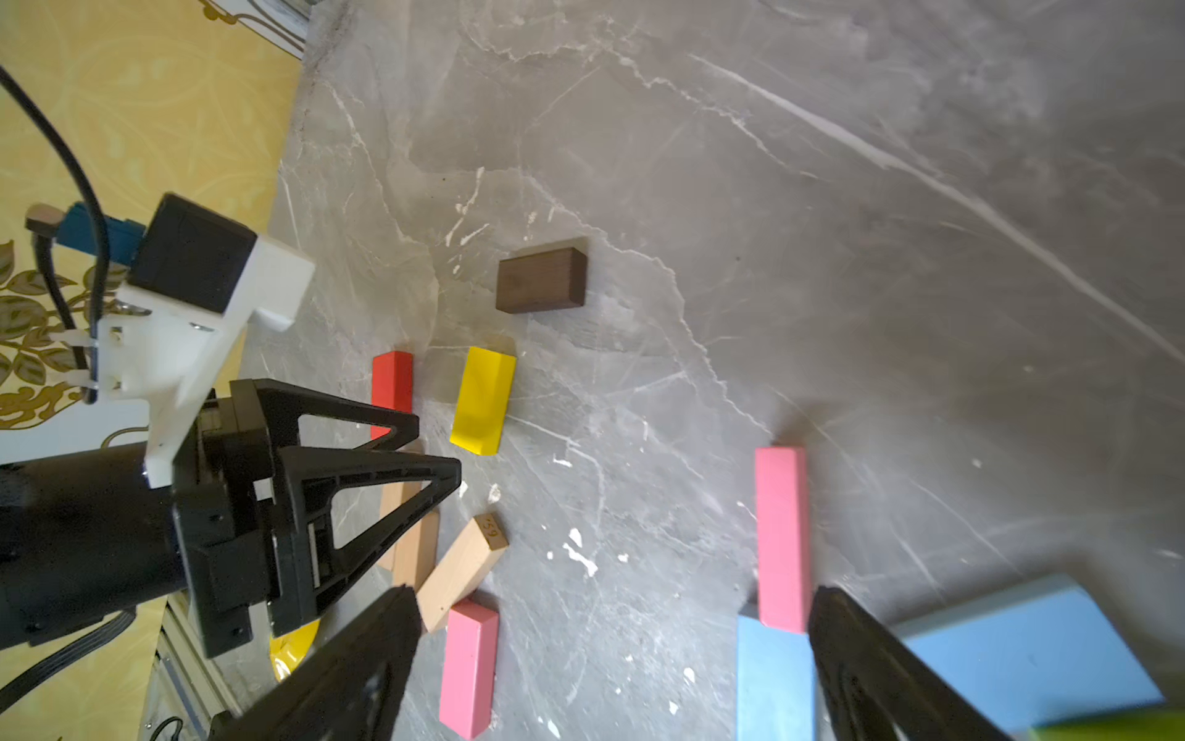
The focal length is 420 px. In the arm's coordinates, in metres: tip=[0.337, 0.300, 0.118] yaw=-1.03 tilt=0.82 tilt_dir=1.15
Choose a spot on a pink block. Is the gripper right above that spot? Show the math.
Pink block: pixel (779, 538)
Where the gripper would land: (735, 533)
Offset right in the picture ~ 0.023 m
Offset up in the picture ~ 0.006 m
Picture right, in the arm's axes = (cos(yaw), sin(yaw)) = (cos(-1.03), sin(-1.03)) = (0.515, -0.857)
Picture up, in the arm's axes = (-sin(yaw), cos(yaw)) = (0.857, 0.515)
Move = offset right * picture right + offset up * picture up = 0.023 * (0.515, -0.857) + 0.006 * (0.857, 0.515) = (0.017, -0.017) m
Target = tip + move = (0.337, 0.300) + (0.017, -0.017) = (0.354, 0.283) m
Distance to move = sqrt(0.017**2 + (-0.017)**2) = 0.024 m
Lined up (within 0.02 m)? 0.024 >= 0.02, so no
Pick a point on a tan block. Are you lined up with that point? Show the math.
Tan block: pixel (461, 570)
Where the gripper would land: (735, 533)
Offset right in the picture ~ -0.160 m
Offset up in the picture ~ -0.033 m
Picture right, in the arm's axes = (cos(yaw), sin(yaw)) = (cos(-1.03), sin(-1.03)) = (0.515, -0.857)
Picture up, in the arm's axes = (-sin(yaw), cos(yaw)) = (0.857, 0.515)
Move = offset right * picture right + offset up * picture up = -0.160 * (0.515, -0.857) + (-0.033) * (0.857, 0.515) = (-0.111, 0.120) m
Target = tip + move = (0.337, 0.300) + (-0.111, 0.120) = (0.226, 0.420) m
Distance to move = sqrt((-0.111)**2 + 0.120**2) = 0.163 m
Lined up (within 0.02 m)? 0.163 >= 0.02, so no
